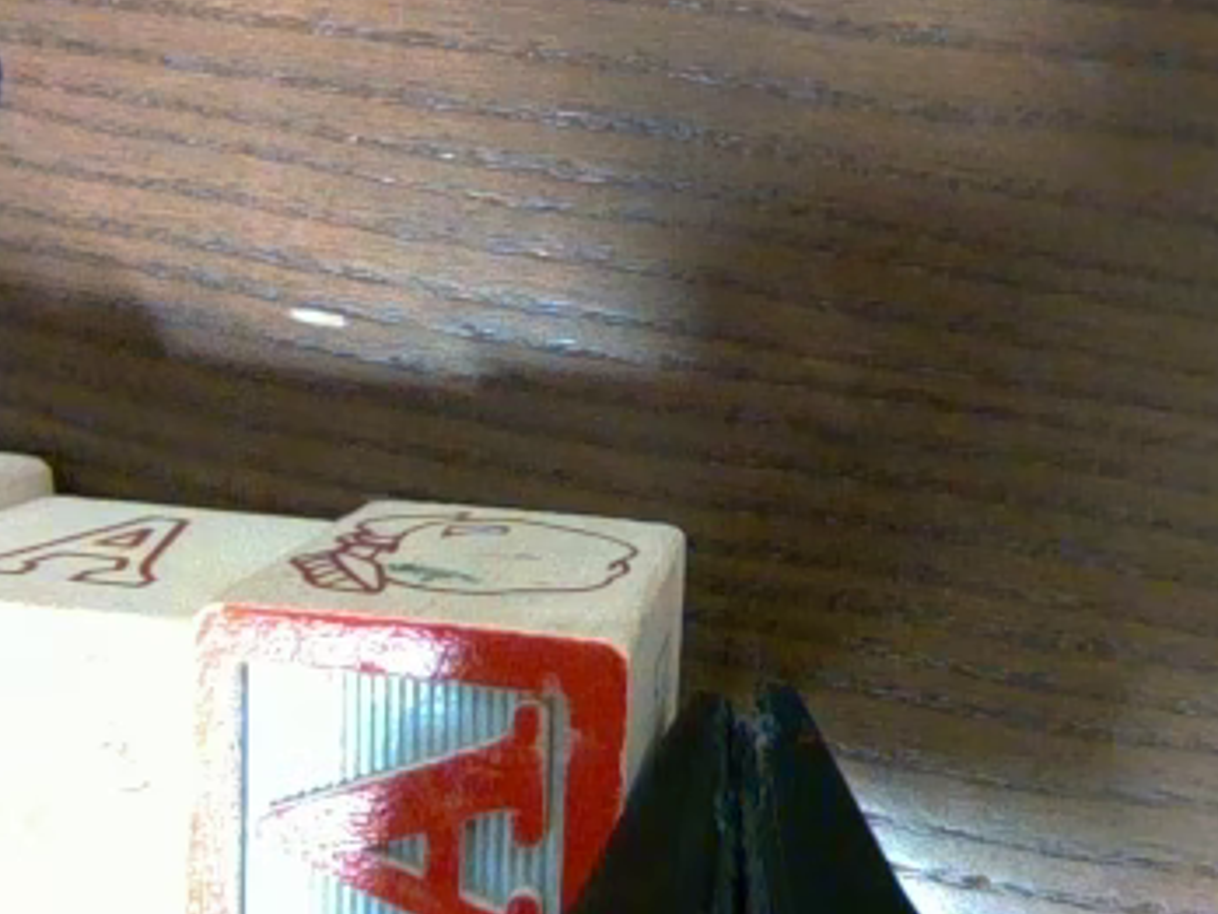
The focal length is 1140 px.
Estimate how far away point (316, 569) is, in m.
0.082
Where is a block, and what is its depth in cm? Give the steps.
Position in the image: (439, 656)
Edge pixels: (201, 749), (639, 760)
Apparent size = √((639 − 201)² + (760 − 749)²) = 438 px
True size ≈ 2.9 cm
Distance from the camera = focal length × true size / apparent size = 1140 × 2.9 / 438 = 7.5 cm
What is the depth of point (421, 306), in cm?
10.2
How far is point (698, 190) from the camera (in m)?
0.098
